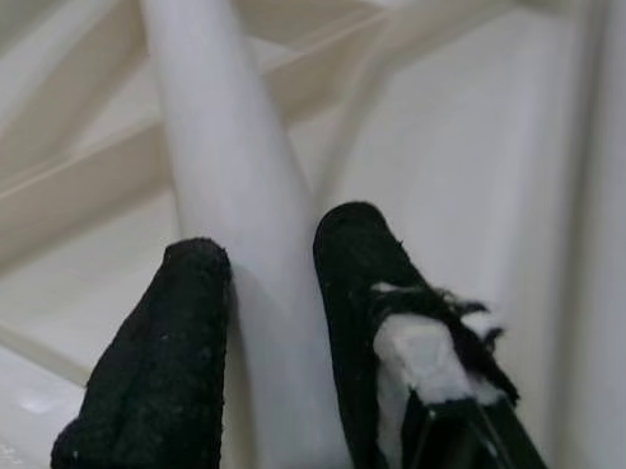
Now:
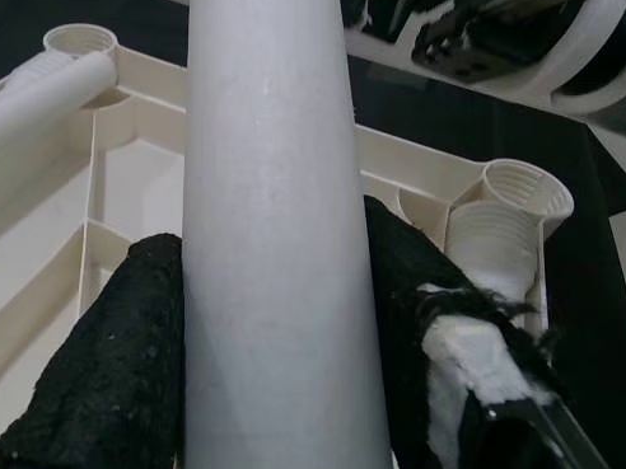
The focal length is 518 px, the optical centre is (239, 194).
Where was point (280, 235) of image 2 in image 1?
moved
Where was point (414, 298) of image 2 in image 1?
on the gripper
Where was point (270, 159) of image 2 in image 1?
moved
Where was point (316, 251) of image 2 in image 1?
moved
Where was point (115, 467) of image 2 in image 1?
on the gripper
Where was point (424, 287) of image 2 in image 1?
on the gripper
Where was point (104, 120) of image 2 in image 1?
out of view
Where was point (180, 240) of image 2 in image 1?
on the gripper
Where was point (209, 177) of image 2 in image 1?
moved
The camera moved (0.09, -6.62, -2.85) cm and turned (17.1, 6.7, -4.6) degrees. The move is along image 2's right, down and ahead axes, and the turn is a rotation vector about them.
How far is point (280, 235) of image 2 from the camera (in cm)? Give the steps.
Match in image 1: it moved, so can't triangulate
Estimated depth ≈ 7.6 cm
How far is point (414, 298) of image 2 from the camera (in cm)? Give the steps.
Match in image 1: it moves with the camera, so can't triangulate
Estimated depth ≈ 6.5 cm
